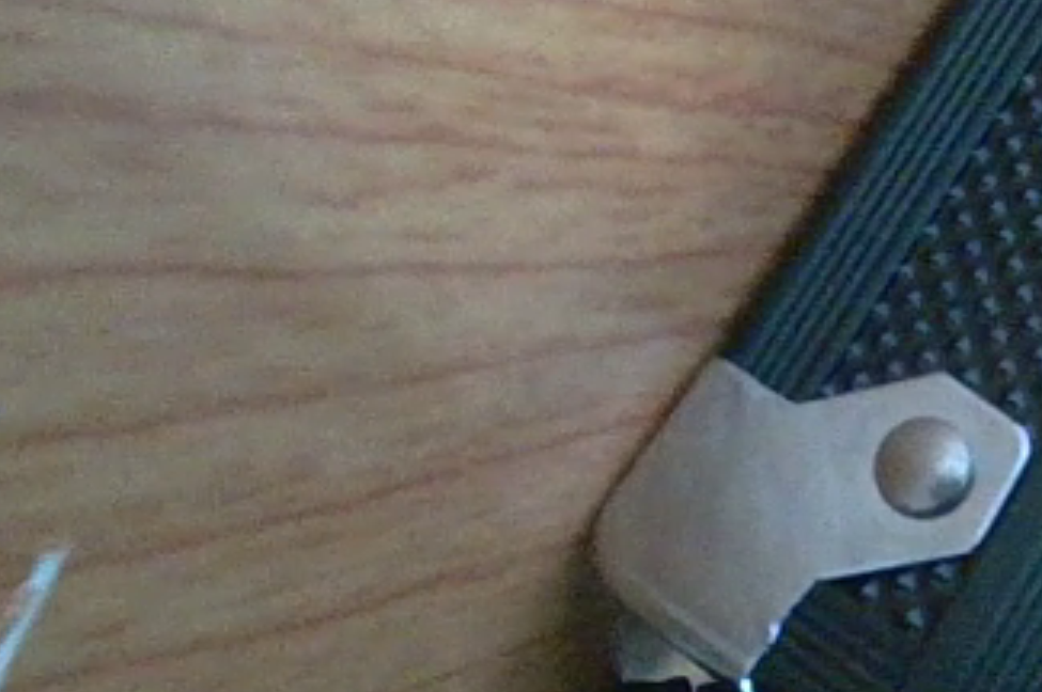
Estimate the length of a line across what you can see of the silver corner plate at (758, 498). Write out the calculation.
Actual span ≈ 2.0 cm
Opposite edges: (694, 658), (892, 386)
Span in pixels = √((892 − 694)² + (658 − 386)²) = 336 px
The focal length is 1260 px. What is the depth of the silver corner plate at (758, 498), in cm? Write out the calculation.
Depth = focal length × actual span ÷ span in pixels = 1260 × 2.0 ÷ 336 = 7.5 cm
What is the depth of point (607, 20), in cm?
6.1
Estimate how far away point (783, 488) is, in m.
0.07
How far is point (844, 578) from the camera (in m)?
0.07
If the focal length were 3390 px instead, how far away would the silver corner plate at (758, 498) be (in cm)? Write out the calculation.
Depth = focal length × actual span ÷ span in pixels = 3390 × 2.0 ÷ 336 = 20.2 cm
